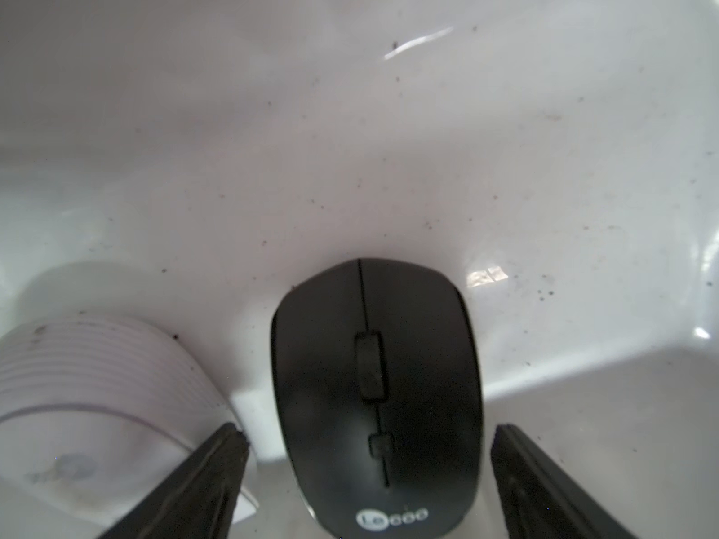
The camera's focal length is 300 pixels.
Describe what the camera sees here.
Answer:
A black computer mouse lies on a glossy white surface marked with small dark specks. A rounded white object with fine ridges is at the lower left. The dark tips of a gripper reach in from the bottom edge.
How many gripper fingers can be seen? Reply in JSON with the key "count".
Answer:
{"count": 2}
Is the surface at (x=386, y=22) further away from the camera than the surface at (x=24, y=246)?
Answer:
Nope.
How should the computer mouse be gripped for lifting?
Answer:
Gently, by its two long sides.
